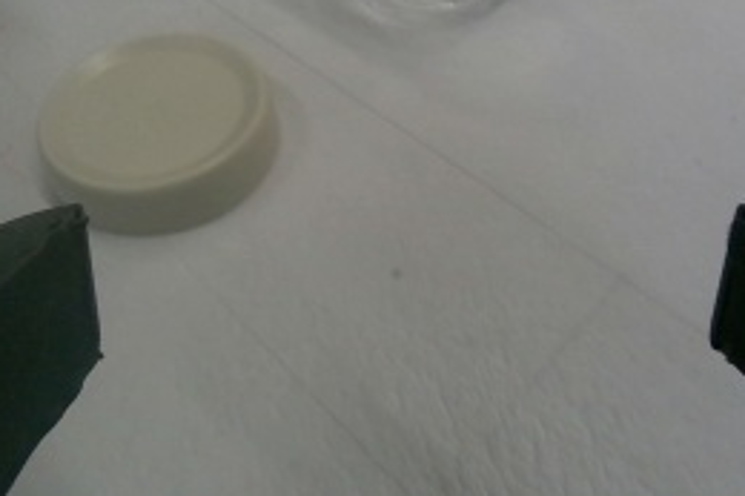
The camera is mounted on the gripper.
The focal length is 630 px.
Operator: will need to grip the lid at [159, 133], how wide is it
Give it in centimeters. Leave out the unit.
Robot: 7.7
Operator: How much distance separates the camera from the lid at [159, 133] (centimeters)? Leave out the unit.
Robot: 21.1
